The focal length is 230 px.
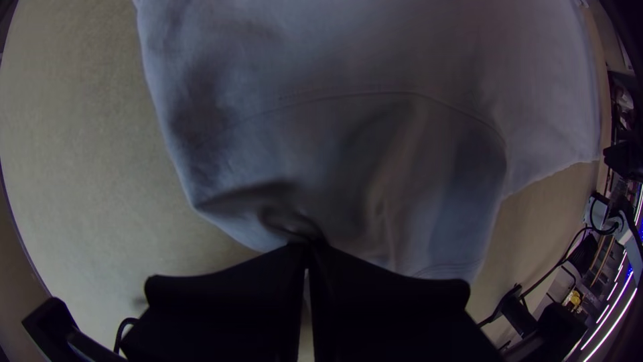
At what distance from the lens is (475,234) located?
126 mm

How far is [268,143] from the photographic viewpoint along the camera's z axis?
98 mm

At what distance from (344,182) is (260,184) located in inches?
1.52

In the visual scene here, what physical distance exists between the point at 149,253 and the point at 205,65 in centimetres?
11.1

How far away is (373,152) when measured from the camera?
10.4 cm

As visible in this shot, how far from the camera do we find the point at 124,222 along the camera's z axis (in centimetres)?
10.6

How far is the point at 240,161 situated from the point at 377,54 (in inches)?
3.09

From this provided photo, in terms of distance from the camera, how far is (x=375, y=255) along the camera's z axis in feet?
0.41

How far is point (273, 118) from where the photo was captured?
9.5 centimetres

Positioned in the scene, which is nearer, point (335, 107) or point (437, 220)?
point (335, 107)

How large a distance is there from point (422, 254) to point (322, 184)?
0.275 feet

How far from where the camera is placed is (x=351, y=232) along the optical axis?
11.6cm

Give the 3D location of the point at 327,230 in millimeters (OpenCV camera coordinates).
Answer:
(10, 23, 114)

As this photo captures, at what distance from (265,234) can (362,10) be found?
0.12 meters

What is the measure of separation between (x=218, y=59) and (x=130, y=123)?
5.7 cm

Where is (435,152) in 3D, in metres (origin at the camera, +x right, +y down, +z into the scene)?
(0.068, -0.017, 0.109)

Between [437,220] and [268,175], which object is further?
[437,220]

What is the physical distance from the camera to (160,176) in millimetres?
101

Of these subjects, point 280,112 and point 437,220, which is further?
point 437,220

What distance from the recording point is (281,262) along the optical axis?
7.2 cm

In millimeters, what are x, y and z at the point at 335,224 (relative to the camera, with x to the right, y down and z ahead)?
(14, 20, 114)
